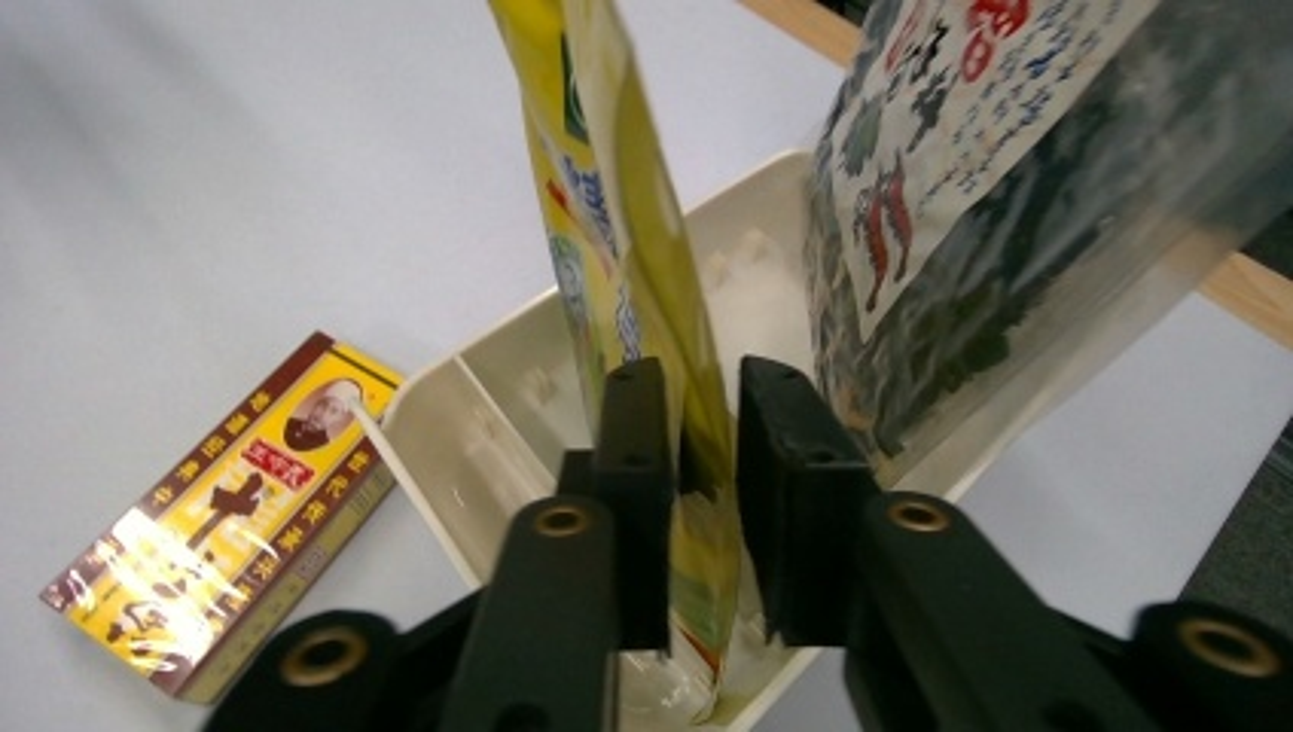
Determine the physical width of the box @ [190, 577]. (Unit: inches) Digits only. 2.5
